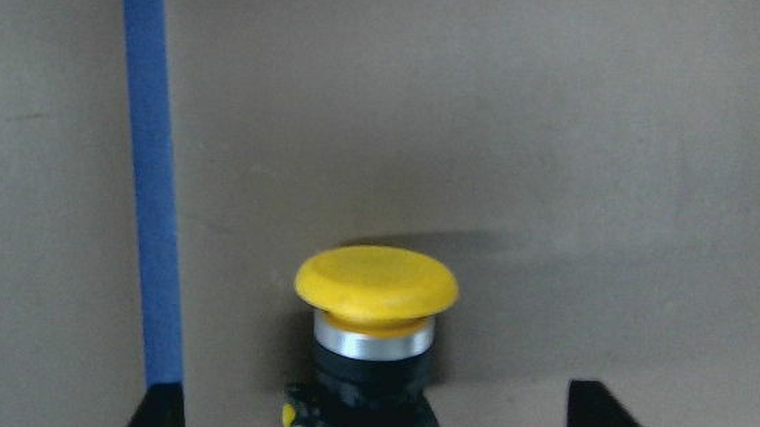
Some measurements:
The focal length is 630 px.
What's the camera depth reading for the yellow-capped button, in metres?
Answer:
0.140 m
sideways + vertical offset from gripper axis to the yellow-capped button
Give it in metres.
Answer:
left by 0.003 m and up by 0.032 m
